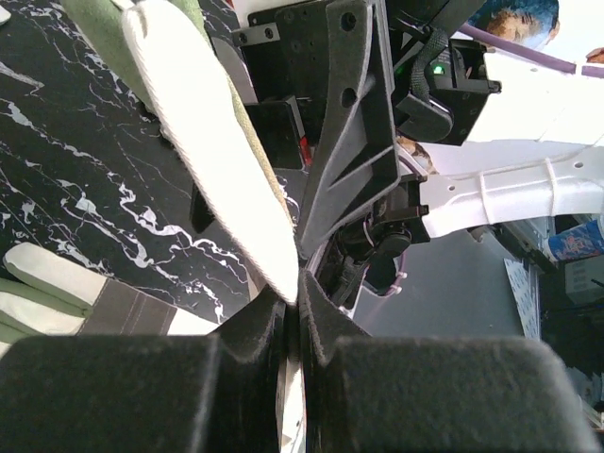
camera range to pixel <323, 31>: 19.0 centimeters
pixel <487, 180> observed depth: 40.9 centimeters
measured depth of pixel <456, 132>: 30.7 centimeters
more distant: pixel <172, 275> or pixel <588, 67>: pixel <172, 275>
viewer distance to pixel <450, 179>: 43.4 centimeters
pixel <29, 73>–pixel <588, 67> distance: 51.6 centimeters
pixel <450, 179> to pixel <323, 31> dist: 30.0 centimeters
